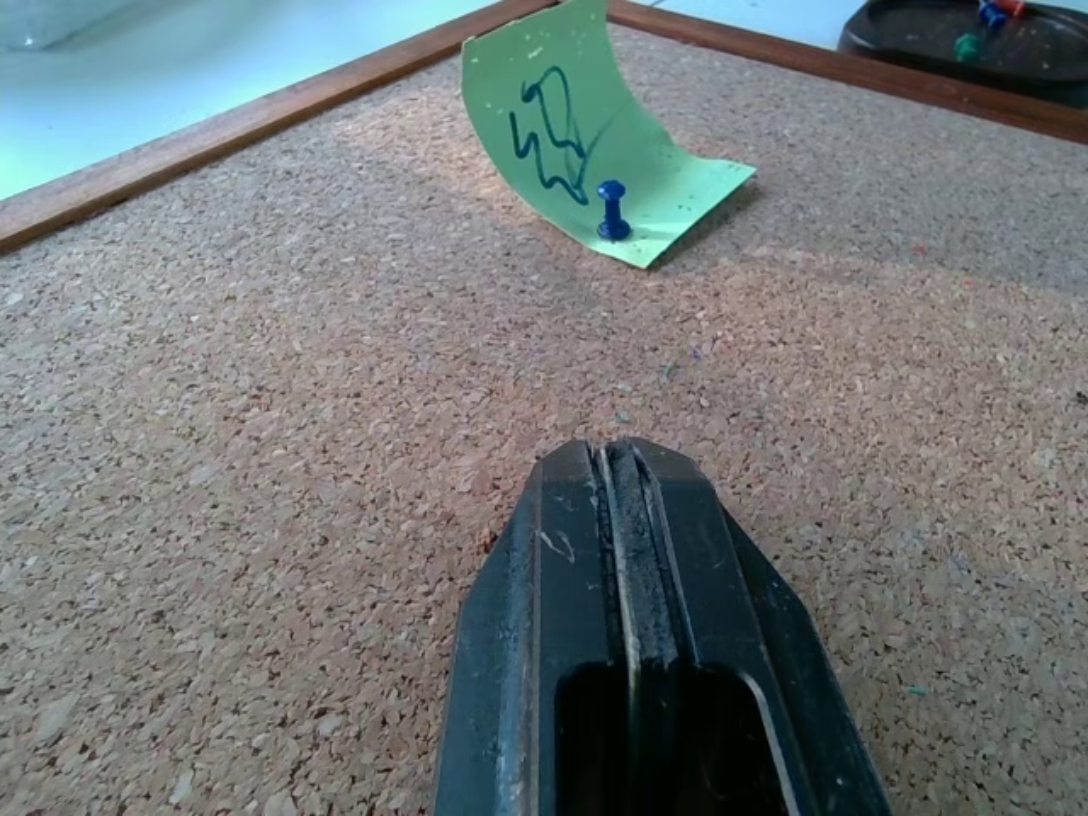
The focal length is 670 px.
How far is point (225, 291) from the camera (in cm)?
14.3
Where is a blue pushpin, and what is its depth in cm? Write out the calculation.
Position in the image: (614, 228)
Edge pixels: (612, 180), (614, 240)
Apparent span = √((614 − 612)² + (240 − 180)²) = 60 px
True span ≈ 1.3 cm
Depth = focal length × true span ÷ apparent span = 670 × 1.3 ÷ 60 = 14.5 cm
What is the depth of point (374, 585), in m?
0.098
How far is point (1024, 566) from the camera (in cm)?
10.1
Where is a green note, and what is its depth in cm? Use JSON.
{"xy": [556, 118], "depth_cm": 16.8}
